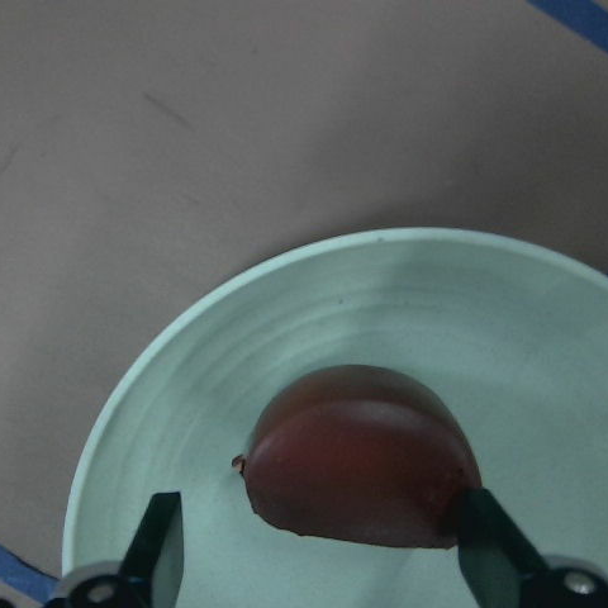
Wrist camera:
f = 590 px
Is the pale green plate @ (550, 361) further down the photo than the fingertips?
no
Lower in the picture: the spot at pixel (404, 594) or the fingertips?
the spot at pixel (404, 594)
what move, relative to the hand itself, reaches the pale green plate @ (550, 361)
7.1 cm to the right, 3.9 cm up, 2.0 cm forward
